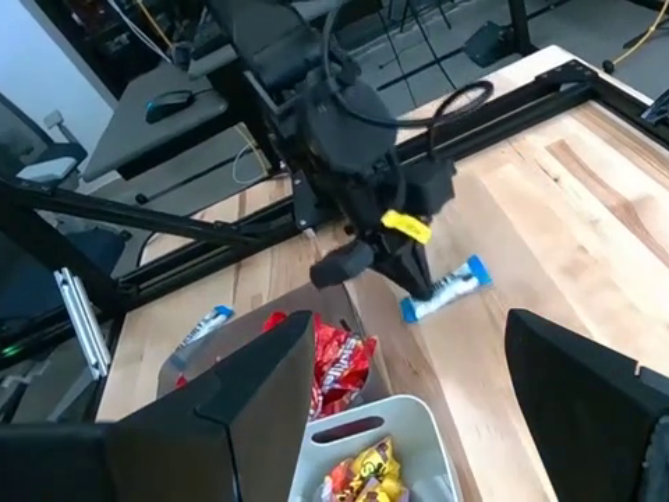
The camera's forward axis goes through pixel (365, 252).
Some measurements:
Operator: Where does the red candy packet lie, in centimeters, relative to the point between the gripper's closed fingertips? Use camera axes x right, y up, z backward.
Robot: (-3.6, -7.0, -28.1)
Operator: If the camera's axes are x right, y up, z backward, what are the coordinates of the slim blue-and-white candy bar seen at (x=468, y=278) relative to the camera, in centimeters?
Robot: (9.5, -2.7, -45.1)
